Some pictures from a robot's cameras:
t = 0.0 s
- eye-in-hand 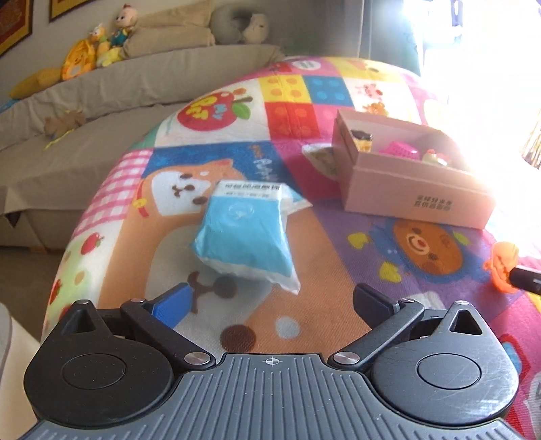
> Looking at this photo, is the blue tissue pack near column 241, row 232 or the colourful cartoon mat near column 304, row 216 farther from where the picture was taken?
It would be the colourful cartoon mat.
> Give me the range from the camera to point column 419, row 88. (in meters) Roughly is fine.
Approximately 0.54 m.
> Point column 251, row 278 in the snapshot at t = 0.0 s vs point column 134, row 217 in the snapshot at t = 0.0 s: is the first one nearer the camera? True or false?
true
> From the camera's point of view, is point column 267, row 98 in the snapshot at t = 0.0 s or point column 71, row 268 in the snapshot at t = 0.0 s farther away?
Point column 267, row 98 in the snapshot at t = 0.0 s, I'd say.
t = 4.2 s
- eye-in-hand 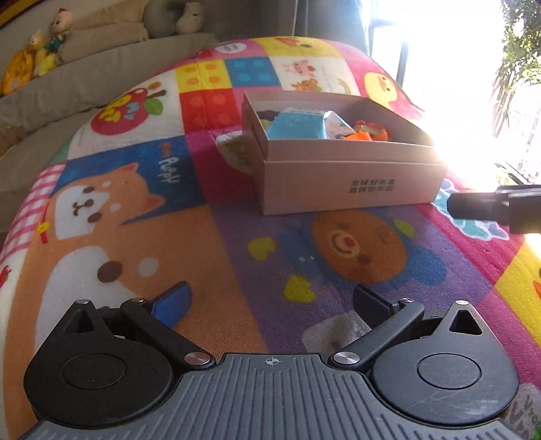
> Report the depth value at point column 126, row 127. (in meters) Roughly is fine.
About 0.33 m from the camera.
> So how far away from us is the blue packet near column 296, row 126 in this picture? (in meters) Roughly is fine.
It's 0.24 m away.
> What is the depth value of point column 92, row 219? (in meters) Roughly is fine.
Somewhere near 0.20 m.
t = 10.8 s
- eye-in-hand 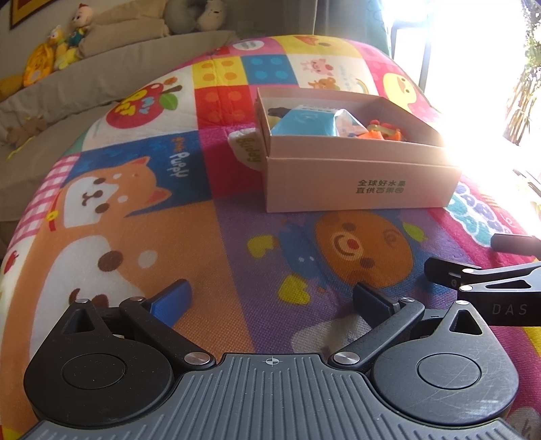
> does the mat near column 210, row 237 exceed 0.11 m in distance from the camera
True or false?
true
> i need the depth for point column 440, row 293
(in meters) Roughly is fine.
Somewhere near 0.15 m.
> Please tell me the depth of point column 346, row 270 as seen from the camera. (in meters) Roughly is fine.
The depth is 0.17 m.
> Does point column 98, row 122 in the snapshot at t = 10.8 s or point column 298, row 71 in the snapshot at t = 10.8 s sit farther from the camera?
Point column 298, row 71 in the snapshot at t = 10.8 s.
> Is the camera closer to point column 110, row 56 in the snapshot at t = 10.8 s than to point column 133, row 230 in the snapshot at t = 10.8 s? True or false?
false
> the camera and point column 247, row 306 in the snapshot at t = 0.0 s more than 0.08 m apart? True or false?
true
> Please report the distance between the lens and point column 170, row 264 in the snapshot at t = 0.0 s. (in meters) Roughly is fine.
0.19 m, roughly.
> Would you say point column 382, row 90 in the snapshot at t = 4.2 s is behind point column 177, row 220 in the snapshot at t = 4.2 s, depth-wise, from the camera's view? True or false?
true
